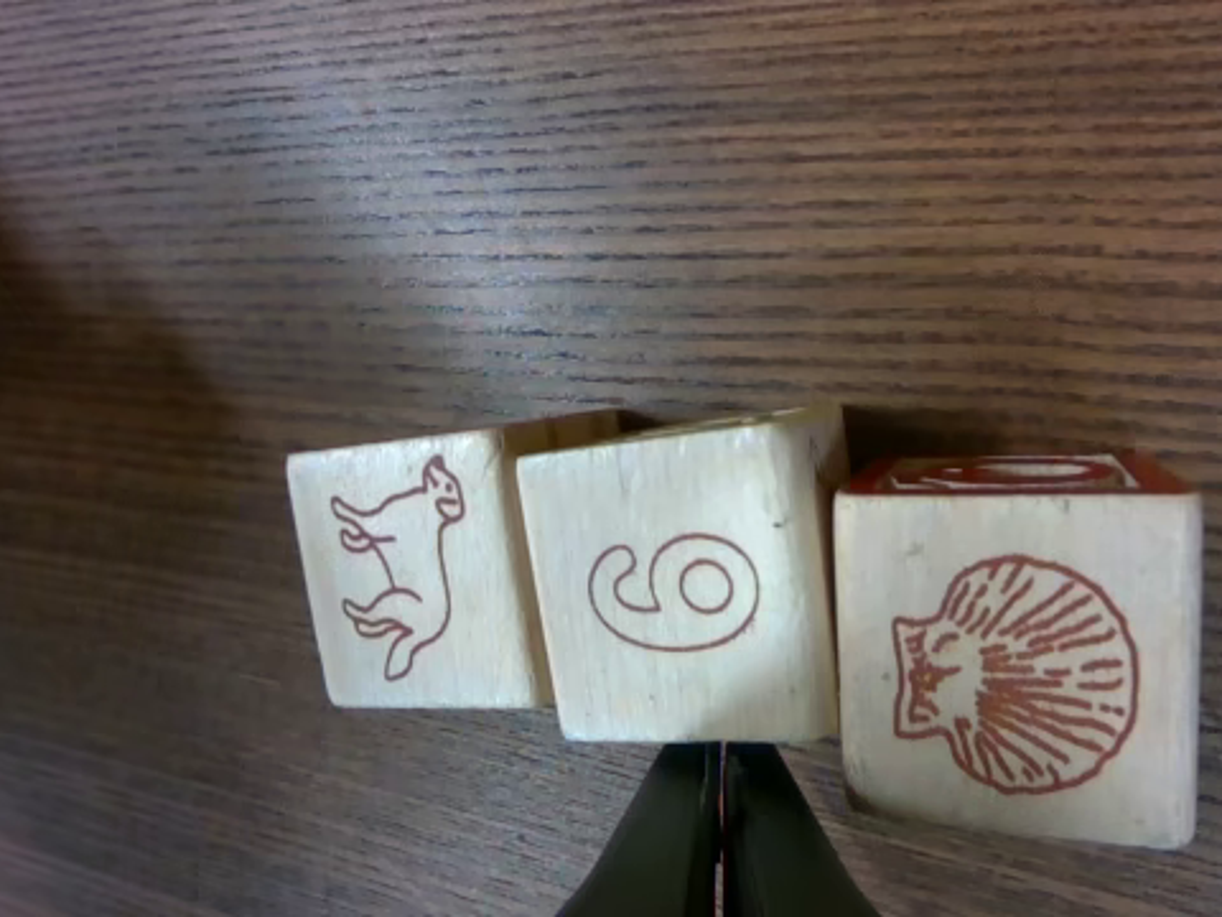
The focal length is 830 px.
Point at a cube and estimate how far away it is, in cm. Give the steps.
Position in the image: (1019, 561)
Edge pixels: (841, 650), (1197, 650)
Span in pixels = 1197 - 841 = 356 px
Real span ≈ 2.8 cm
Distance from the camera = focal length × real span / span in pixels = 830 × 2.8 / 356 = 6.5 cm
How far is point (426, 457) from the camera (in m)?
0.09
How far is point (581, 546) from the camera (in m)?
0.08
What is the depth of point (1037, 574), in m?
0.07
